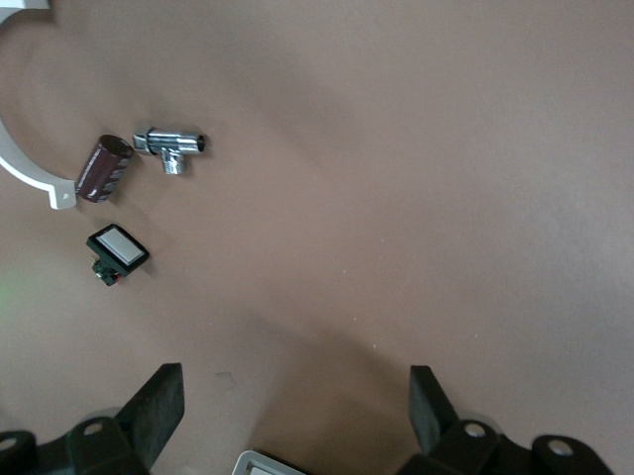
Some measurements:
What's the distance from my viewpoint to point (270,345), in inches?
It's about 16 inches away.
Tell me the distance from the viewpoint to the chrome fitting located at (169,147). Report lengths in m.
Around 0.32 meters.
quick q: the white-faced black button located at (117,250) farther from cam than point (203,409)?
no
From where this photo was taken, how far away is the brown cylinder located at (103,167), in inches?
It's roughly 13 inches from the lens.
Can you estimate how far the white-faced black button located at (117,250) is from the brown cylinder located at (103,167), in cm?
8 centimeters or so.
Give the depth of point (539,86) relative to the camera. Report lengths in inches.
The depth is 10 inches.
